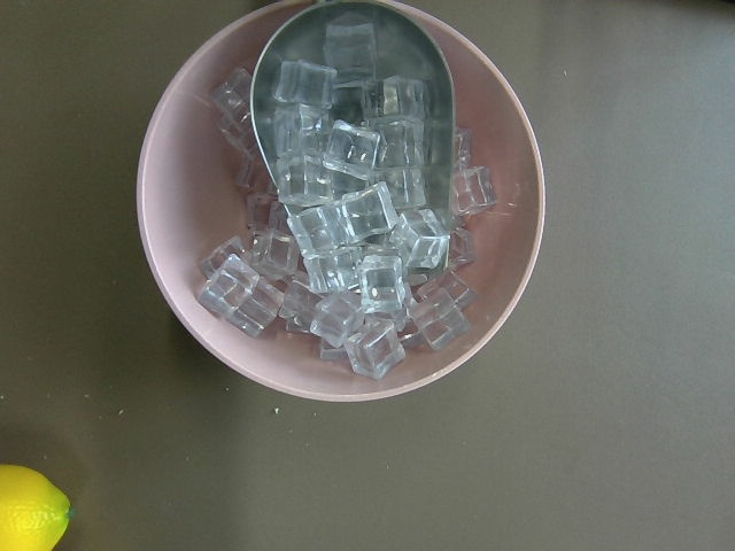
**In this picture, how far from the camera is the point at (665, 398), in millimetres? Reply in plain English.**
Measured from the camera, the point at (665, 398) is 383 millimetres away.

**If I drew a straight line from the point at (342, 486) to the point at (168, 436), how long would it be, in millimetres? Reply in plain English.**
Measured in 3D, the distance from the point at (342, 486) to the point at (168, 436) is 120 millimetres.

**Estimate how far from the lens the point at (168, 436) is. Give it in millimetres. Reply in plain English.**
From the lens, the point at (168, 436) is about 347 millimetres away.

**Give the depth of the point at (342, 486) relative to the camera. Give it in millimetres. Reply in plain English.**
Relative to the camera, the point at (342, 486) sits at a depth of 359 millimetres.

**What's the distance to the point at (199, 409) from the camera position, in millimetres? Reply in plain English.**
The camera sees the point at (199, 409) at a depth of 349 millimetres.

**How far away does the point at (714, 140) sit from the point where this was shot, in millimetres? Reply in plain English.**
The distance from the camera to the point at (714, 140) is 387 millimetres.

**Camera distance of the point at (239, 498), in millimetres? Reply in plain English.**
The distance between the camera and the point at (239, 498) comes out to 351 millimetres.

